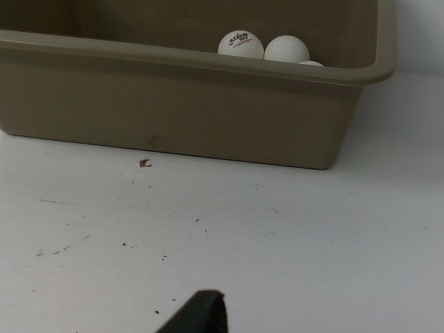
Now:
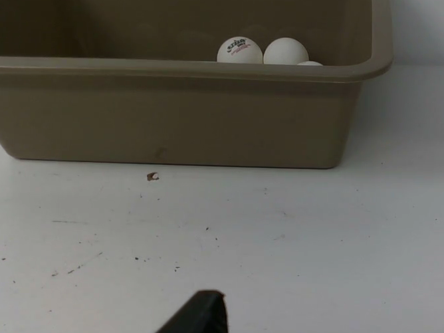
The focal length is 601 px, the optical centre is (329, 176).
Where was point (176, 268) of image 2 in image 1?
[163, 257]
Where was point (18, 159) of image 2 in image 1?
[9, 134]
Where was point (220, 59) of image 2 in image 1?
[221, 51]
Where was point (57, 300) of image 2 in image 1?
[41, 280]
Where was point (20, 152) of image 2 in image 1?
[13, 128]
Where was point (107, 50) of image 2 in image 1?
[107, 33]
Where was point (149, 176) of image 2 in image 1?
[142, 162]
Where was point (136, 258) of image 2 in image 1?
[123, 244]
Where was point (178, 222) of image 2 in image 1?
[168, 211]
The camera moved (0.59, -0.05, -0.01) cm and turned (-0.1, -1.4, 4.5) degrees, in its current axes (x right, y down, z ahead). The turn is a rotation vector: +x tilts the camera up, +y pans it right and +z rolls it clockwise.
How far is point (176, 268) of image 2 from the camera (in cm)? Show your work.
Same point in image 1: (163, 257)
Lens distortion: small
Corrected for the turn = (163, 257) rotated by (0.1, 1.4, -4.5) degrees = (185, 268)
Parallax in x = 185 - 176 = 9 px, too small to triangulate
Depth by eye ≈ 34.9 cm
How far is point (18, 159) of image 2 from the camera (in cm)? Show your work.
Same point in image 1: (9, 134)
Lens distortion: small
Corrected for the turn = (9, 134) rotated by (0.1, 1.4, -4.5) degrees = (25, 158)
Parallax in x = 25 - 18 = 7 px, too small to triangulate
Depth by eye ≈ 43.5 cm
